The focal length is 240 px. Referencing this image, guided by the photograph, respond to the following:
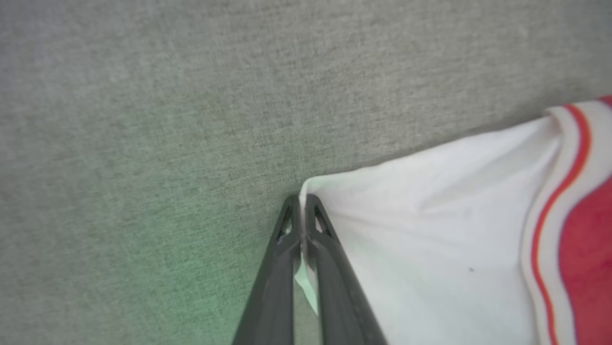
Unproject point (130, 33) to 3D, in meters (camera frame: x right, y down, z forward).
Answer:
(-0.061, -0.046, 0.079)

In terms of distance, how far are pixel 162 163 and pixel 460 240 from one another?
0.447ft

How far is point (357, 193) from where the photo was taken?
0.329 ft

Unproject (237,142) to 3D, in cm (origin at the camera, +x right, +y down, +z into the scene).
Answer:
(-2.6, -0.9, 9.1)

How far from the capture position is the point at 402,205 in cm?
10.3

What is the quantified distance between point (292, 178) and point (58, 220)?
98mm

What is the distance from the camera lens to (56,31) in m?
0.08

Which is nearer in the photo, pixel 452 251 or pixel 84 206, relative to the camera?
pixel 84 206

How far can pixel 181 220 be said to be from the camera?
0.09 meters

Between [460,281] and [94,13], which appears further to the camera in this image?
[460,281]

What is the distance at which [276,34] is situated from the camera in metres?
0.09

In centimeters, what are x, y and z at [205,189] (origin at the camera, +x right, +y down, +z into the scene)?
(-3.9, 0.9, 9.2)

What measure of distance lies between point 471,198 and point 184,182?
12.6cm

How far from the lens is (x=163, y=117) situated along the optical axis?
0.278 feet

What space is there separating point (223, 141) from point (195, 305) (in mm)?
72

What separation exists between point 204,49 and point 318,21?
0.139 feet

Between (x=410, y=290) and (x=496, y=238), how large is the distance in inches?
2.01

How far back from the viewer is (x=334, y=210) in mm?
102

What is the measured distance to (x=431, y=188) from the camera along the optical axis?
0.10 meters

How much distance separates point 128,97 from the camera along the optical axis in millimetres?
83

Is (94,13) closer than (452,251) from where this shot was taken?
Yes
